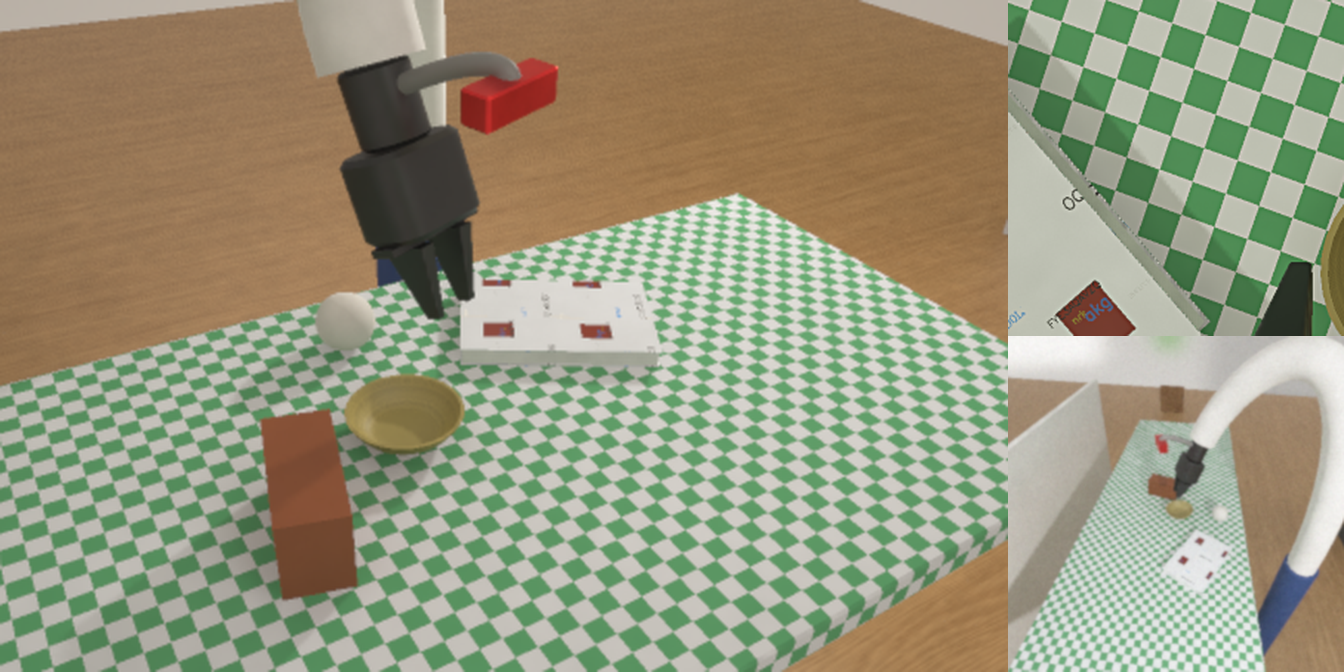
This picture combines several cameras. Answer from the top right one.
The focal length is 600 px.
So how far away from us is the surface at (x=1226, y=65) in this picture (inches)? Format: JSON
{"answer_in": 10.5}

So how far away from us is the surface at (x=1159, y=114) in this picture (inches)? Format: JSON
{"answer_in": 10.9}

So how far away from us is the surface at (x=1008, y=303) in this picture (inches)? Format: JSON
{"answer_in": 11.3}

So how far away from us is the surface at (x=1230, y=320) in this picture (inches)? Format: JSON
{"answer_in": 10.9}

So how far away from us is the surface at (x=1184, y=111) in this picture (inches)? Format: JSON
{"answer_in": 10.8}

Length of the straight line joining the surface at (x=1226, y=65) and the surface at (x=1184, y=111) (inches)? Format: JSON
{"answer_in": 1.1}

